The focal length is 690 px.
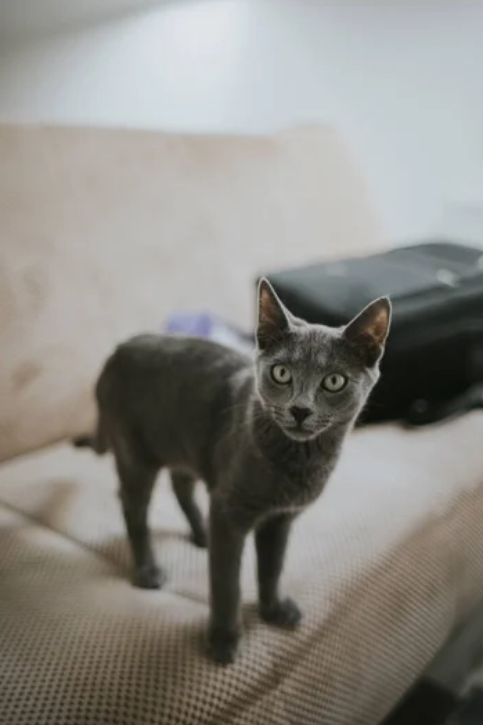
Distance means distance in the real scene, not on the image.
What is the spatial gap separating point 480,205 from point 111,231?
3.33ft

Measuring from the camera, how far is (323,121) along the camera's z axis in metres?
1.87

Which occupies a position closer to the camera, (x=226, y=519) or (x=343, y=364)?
(x=343, y=364)

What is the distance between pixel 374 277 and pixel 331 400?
361mm

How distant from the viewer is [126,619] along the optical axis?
0.67m

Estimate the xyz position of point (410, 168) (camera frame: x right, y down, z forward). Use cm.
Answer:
(46, -53, 186)

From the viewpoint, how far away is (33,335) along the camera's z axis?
3.27ft

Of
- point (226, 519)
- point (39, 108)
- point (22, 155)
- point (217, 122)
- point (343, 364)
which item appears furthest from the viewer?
point (217, 122)

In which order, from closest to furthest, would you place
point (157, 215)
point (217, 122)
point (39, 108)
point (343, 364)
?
point (343, 364) < point (39, 108) < point (157, 215) < point (217, 122)

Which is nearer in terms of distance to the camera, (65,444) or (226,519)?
(226,519)

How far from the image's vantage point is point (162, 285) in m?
1.17

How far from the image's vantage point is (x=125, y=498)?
0.78 m

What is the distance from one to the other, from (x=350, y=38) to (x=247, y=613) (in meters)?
1.56

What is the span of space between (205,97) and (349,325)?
36.3 inches

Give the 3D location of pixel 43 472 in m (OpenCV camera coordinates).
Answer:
(-0.27, 0.15, 0.95)

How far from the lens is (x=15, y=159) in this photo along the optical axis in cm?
100

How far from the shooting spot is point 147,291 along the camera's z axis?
3.77ft

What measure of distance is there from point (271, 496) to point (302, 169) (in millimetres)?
988

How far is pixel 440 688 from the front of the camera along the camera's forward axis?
1.05m

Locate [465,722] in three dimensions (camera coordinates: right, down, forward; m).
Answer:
(0.31, 0.50, 0.97)

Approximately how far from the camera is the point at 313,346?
1.77ft

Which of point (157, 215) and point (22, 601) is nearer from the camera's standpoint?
point (22, 601)

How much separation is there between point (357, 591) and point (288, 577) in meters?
0.08
